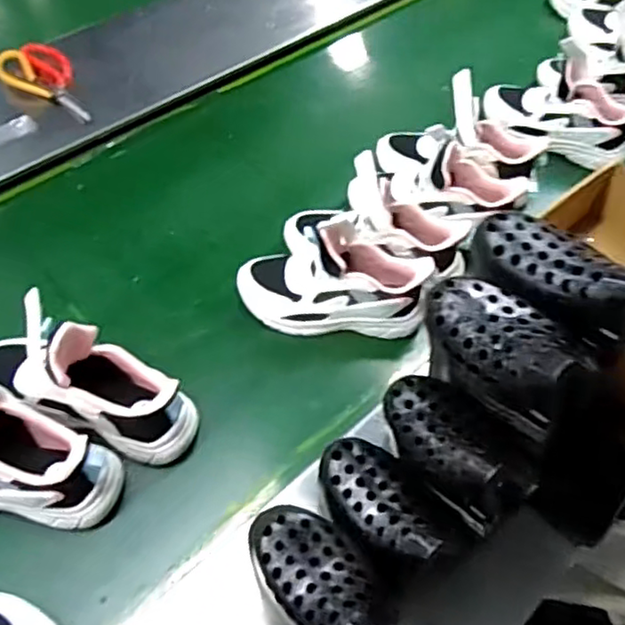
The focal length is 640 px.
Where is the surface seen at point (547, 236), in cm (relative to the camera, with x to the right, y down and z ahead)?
(21.0, -6.9, 57.8)

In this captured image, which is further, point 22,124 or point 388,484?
point 22,124

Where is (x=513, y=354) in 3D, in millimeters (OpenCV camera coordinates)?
(157, 32, 510)

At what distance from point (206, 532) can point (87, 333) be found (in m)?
0.26

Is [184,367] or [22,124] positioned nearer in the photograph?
[184,367]

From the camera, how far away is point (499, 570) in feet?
2.05

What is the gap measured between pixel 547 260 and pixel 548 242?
0.02m

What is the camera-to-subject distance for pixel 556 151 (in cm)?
99.6

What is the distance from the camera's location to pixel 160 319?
0.77m

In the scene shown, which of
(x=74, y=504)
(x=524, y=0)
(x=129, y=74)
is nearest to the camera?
(x=74, y=504)

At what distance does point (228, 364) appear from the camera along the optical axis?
75.2 cm

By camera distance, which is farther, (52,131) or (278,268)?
(52,131)

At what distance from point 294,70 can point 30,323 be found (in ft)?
2.43

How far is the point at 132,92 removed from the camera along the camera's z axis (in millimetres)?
1019

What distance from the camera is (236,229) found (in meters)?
0.89

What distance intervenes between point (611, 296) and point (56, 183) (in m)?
0.72

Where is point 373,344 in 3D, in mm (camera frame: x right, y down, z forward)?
(73, 38, 776)

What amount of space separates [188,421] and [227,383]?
0.08 metres

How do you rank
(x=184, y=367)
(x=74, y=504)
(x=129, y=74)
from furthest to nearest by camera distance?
(x=129, y=74), (x=184, y=367), (x=74, y=504)

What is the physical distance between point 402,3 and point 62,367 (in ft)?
3.13

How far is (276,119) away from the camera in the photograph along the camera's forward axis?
1.13 m

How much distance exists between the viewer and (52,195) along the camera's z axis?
880 mm

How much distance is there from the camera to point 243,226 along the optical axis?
0.90 m
